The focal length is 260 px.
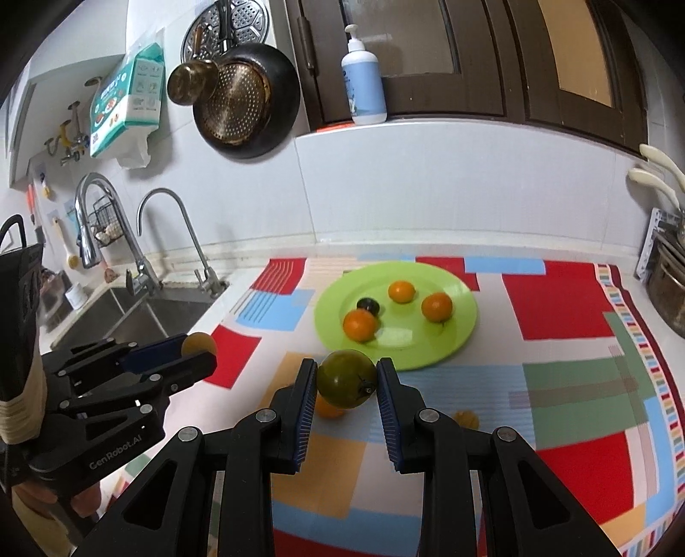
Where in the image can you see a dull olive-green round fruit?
[345, 384]

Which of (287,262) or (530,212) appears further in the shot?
(287,262)

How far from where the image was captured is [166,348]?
0.487 ft

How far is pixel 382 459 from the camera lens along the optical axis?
0.200m

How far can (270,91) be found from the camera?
298 millimetres

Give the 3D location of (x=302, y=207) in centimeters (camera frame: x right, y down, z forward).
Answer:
(-7.9, -16.0, 45.9)

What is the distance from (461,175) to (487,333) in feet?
0.798

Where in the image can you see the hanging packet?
(128, 99)

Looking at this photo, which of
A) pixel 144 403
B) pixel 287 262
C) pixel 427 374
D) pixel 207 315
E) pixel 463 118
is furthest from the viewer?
pixel 287 262

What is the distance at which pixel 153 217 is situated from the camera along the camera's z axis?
0.565 m

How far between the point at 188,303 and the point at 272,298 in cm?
24.4

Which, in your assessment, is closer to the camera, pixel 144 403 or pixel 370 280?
pixel 144 403

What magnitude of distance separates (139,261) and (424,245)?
688 mm

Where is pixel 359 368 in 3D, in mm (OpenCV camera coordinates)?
(6, 32, 110)

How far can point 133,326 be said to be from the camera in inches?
19.35

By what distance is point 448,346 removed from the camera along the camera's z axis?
27.2cm

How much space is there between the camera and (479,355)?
10.73 inches

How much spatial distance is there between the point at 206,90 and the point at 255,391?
46.9 centimetres

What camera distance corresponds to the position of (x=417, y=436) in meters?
0.068
